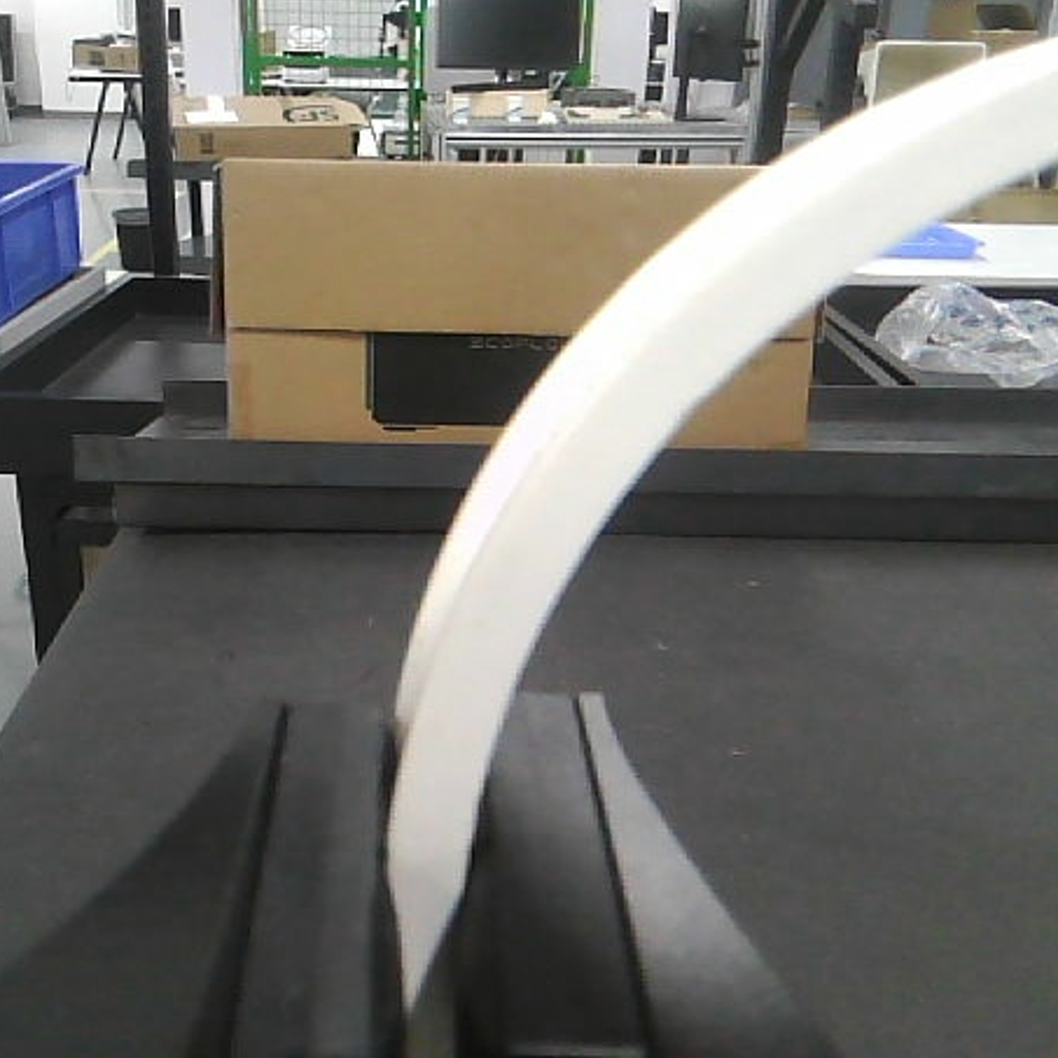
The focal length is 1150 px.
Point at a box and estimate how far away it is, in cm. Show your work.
Location: (374, 328)
Opposite edges: (485, 164), (485, 440)
Span in pixels = 440 - 164 = 276 px
Actual span ≈ 21.7 cm
Depth = focal length × actual span / span in pixels = 1150 × 21.7 / 276 = 90.4 cm
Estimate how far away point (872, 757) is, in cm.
67.6
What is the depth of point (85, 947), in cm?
7.1
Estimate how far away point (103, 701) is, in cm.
72.7
